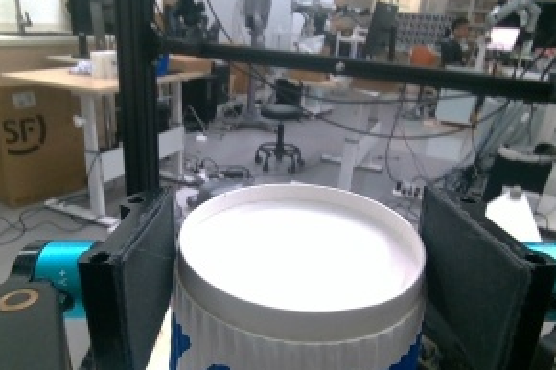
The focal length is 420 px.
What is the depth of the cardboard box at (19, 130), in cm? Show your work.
True size: about 65.0 cm
Edge pixels: (7, 86), (38, 200)
Apparent size = sqrt((38 - 7)^2 + (200 - 86)^2) = 118 px
Depth = focal length * true size / apparent size = 420 * 65.0 / 118 = 231.4 cm
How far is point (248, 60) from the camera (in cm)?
104.8
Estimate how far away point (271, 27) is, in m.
4.209
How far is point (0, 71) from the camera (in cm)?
243.3
